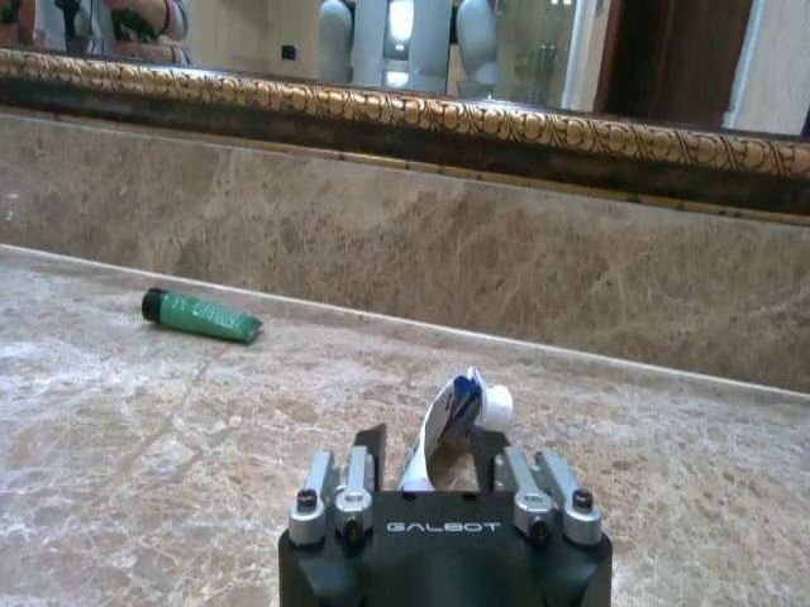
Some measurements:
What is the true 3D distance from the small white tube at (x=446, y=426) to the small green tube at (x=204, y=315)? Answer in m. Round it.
0.23 m
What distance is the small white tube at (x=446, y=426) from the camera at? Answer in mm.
274 mm
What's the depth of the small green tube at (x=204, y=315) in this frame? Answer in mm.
367 mm
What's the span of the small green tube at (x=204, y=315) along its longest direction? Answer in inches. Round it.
4 in
